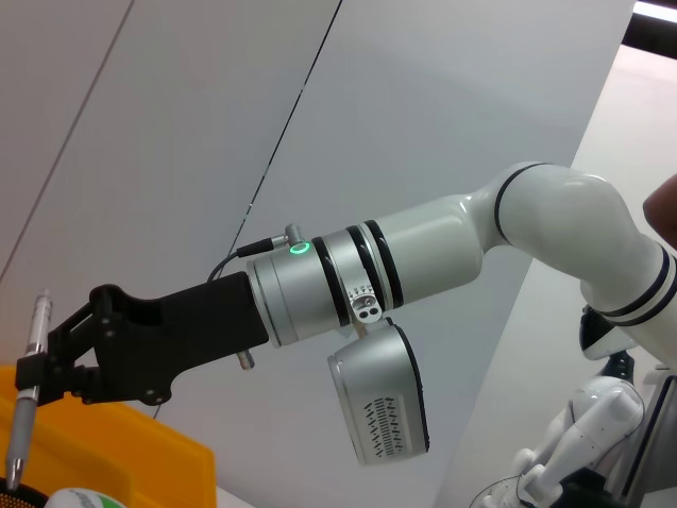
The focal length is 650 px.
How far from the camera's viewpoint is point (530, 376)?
8.055ft

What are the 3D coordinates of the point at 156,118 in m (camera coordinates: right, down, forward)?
(-0.188, -0.141, 0.673)

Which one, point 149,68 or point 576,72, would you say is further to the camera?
point 576,72

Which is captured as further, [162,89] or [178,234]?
[178,234]

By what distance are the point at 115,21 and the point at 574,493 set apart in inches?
70.78

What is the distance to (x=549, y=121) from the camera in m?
0.901

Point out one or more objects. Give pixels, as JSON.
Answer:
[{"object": "pen", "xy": [23, 413]}]

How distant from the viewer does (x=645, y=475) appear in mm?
1868

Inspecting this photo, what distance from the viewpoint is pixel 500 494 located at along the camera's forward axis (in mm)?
1922

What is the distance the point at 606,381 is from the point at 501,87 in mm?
1268

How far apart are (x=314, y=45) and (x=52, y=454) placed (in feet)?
2.286

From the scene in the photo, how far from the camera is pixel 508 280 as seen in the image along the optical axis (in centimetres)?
87.6

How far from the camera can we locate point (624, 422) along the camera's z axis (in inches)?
69.65

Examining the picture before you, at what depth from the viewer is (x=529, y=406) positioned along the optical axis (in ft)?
7.999

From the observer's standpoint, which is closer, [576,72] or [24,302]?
[24,302]

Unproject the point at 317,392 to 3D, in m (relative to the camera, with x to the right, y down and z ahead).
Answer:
(-0.029, 0.192, 0.893)

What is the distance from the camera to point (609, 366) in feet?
6.622

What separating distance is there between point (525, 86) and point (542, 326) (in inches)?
67.73
